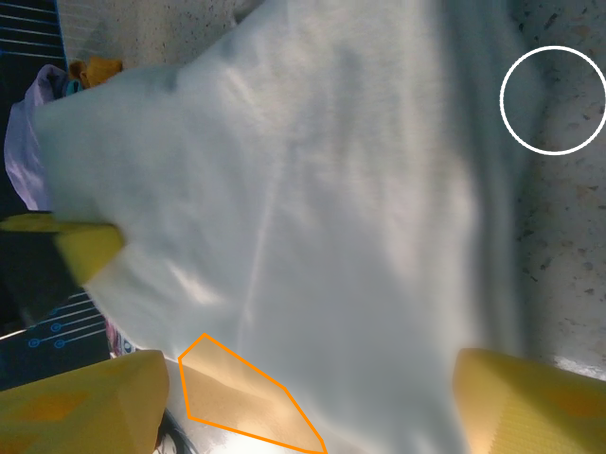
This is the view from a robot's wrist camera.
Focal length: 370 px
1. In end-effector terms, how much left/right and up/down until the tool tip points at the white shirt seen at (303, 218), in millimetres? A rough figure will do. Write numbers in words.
left by two millimetres / up by two millimetres
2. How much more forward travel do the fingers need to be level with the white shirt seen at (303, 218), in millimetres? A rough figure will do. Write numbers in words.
eighty-eight millimetres
